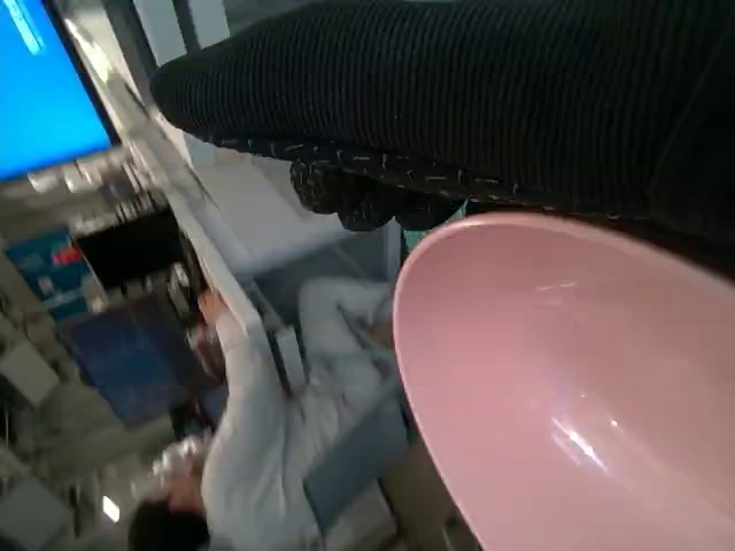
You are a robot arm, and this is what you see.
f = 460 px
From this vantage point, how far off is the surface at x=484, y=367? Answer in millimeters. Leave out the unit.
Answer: 157
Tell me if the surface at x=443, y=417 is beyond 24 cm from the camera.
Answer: No
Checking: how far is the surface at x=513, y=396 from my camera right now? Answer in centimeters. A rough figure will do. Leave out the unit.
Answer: 16
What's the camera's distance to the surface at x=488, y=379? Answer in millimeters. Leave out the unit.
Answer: 159
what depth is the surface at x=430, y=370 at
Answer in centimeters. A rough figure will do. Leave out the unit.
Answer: 16
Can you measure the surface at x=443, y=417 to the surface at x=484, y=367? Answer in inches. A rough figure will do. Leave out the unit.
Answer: 1
